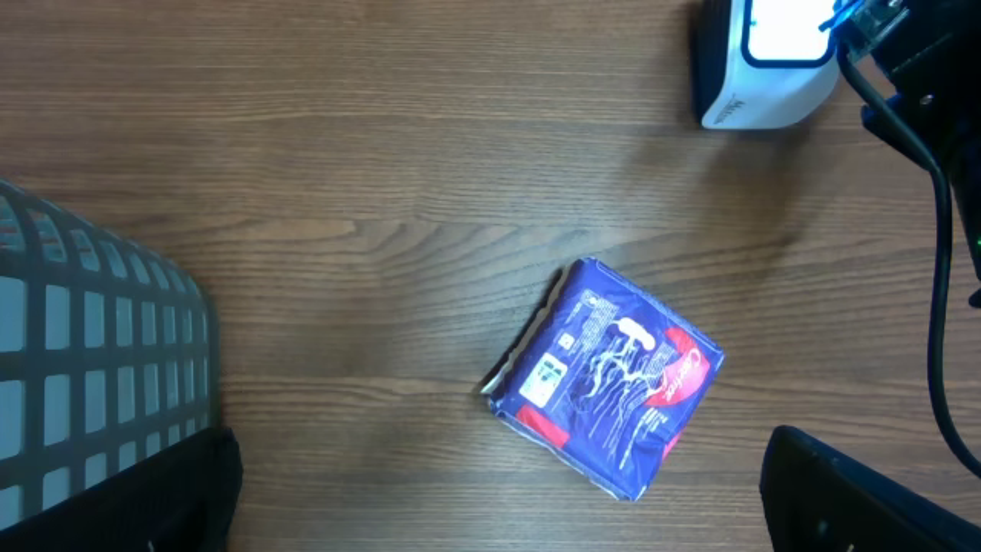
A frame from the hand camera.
To be level with the grey basket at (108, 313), the gripper must still advance 12.9 centimetres.
Ignoring sideways offset, the purple packet is ahead of the fingertips along the gripper's axis by 19.9 centimetres.
To bring the tool in line with the grey basket, nudge it left.
Seen from the wrist camera, the purple packet is offset from the fingertips by 7.1 centimetres right.
